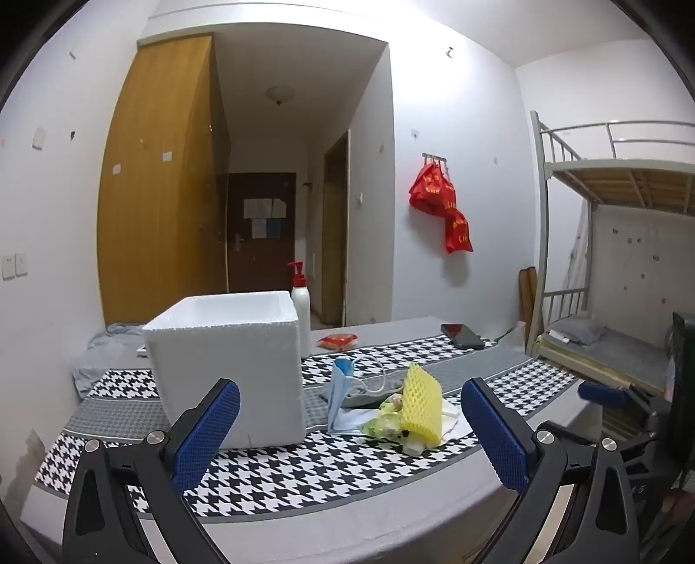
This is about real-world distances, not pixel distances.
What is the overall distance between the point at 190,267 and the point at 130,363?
52.34 inches

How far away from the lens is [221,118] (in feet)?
6.914

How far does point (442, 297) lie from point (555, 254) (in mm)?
1308

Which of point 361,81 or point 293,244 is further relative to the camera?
point 293,244

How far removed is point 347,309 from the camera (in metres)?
2.428

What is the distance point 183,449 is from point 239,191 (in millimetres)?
4119

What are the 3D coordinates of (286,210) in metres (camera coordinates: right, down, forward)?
(-0.949, -1.386, 3.789)

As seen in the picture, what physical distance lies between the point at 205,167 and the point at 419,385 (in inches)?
91.46

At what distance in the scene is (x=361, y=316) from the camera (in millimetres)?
2138

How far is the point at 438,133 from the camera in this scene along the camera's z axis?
1512 mm

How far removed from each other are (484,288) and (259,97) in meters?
2.867

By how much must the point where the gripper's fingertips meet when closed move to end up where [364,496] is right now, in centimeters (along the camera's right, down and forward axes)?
(1.5, 16.1, 8.7)

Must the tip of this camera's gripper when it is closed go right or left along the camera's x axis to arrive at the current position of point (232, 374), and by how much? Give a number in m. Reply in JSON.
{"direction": "left", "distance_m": 0.121}

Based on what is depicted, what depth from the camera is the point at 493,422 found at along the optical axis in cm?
8.0

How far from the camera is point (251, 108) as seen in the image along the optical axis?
2305 millimetres

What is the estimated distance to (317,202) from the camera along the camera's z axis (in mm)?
3197

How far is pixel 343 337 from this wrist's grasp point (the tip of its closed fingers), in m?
0.473

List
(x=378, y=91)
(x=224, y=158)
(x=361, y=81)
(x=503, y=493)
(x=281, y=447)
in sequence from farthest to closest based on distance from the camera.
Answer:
(x=224, y=158) > (x=361, y=81) > (x=378, y=91) > (x=281, y=447) > (x=503, y=493)

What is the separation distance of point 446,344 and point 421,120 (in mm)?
1585

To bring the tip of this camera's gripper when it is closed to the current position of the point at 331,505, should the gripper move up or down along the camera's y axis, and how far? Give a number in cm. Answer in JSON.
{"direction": "down", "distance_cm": 16.3}

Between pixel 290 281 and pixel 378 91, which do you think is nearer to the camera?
pixel 378 91

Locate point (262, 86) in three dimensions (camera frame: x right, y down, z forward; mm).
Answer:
(-852, -2101, 1875)

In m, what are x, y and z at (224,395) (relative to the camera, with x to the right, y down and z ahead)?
(-0.050, 0.037, 0.094)

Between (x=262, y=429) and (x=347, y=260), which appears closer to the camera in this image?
(x=262, y=429)

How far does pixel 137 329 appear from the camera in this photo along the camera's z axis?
116.6 cm

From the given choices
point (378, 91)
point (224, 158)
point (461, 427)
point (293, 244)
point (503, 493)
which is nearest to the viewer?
point (503, 493)

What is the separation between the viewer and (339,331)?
723 mm
